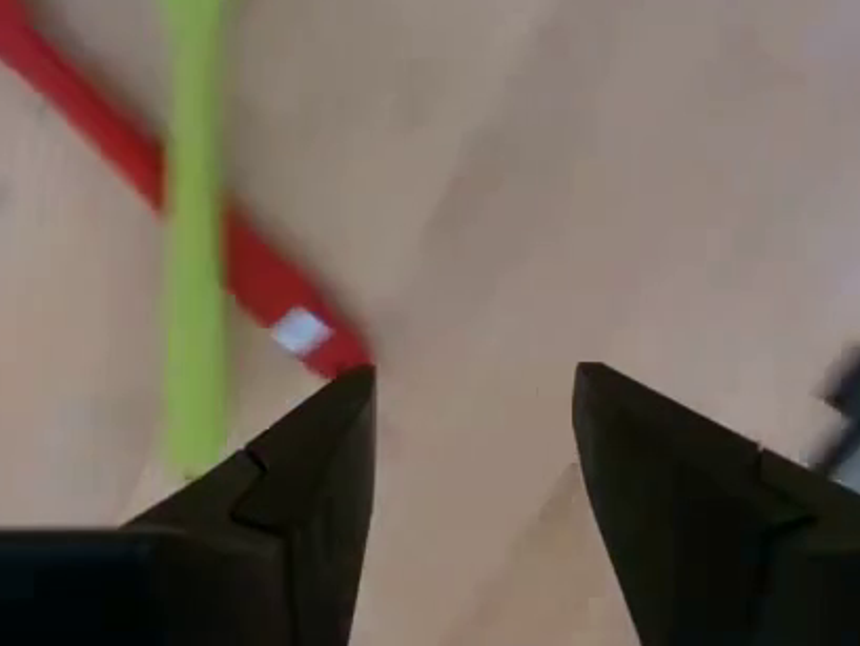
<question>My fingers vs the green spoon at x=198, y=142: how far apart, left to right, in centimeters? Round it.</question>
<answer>Left 6 cm</answer>
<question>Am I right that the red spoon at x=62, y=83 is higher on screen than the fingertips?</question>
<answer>Yes</answer>
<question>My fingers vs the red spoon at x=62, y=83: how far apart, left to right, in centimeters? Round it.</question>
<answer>Left 10 cm</answer>
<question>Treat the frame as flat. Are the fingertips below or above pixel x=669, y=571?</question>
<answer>Above</answer>
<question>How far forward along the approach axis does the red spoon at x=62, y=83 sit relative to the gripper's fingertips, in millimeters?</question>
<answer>Roughly 75 mm</answer>
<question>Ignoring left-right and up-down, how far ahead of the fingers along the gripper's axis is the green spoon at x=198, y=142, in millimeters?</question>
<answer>Roughly 76 mm</answer>
